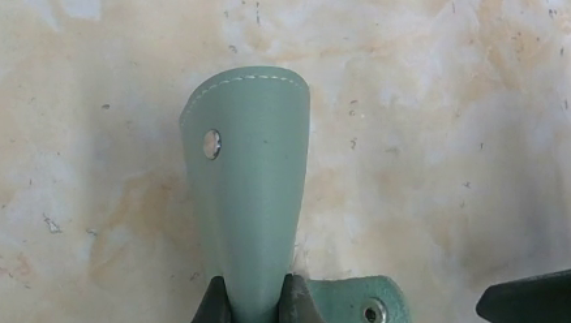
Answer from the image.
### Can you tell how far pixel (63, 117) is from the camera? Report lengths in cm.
Looking through the camera, pixel (63, 117) is about 17.0 centimetres away.

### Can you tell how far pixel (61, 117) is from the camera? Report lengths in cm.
Looking through the camera, pixel (61, 117) is about 17.0 centimetres away.

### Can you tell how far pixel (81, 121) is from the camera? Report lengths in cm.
Looking through the camera, pixel (81, 121) is about 17.2 centimetres away.

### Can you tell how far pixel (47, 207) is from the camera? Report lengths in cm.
Looking through the camera, pixel (47, 207) is about 16.5 centimetres away.

